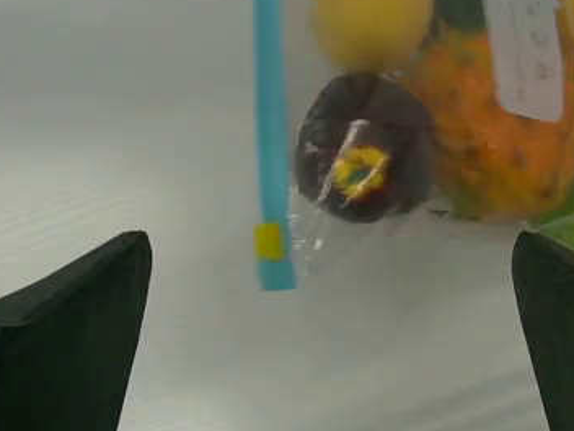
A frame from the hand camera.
How far is the dark purple cracked-skin toy fruit from my fingertips (millimeters)?
161
